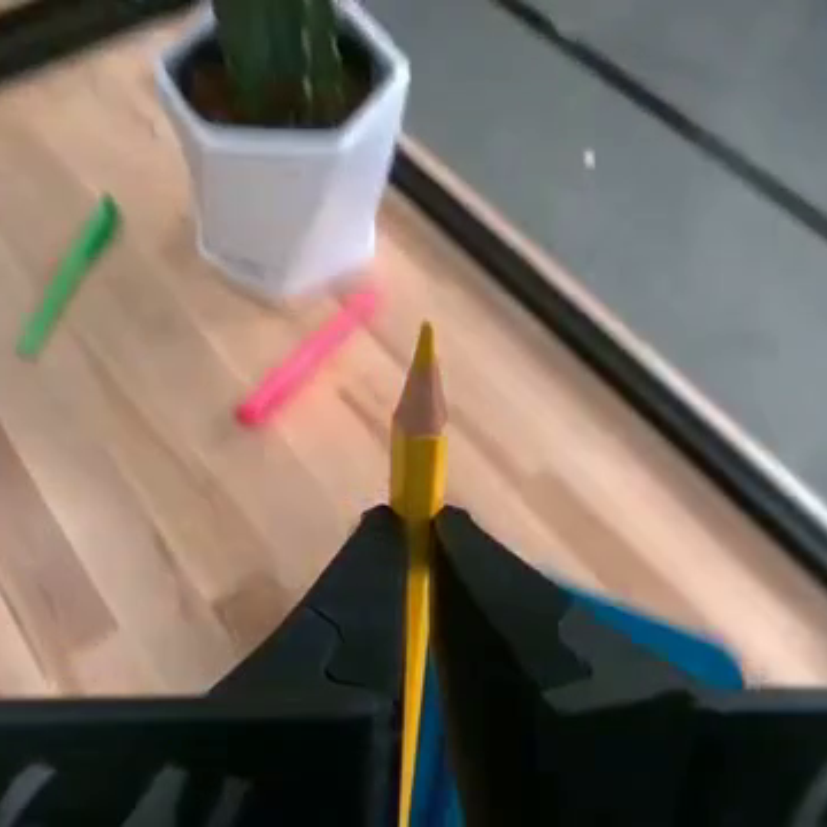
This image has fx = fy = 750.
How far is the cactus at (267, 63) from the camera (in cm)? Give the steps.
Real size ≈ 6.2 cm
Opposite edges: (226, 63), (343, 63)
Apparent size = 343 - 226 = 117 px
Depth = focal length × real size / apparent size = 750 × 6.2 / 117 = 39.7 cm
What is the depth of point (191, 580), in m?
0.41
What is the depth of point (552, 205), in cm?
180.7
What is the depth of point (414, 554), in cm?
9.6
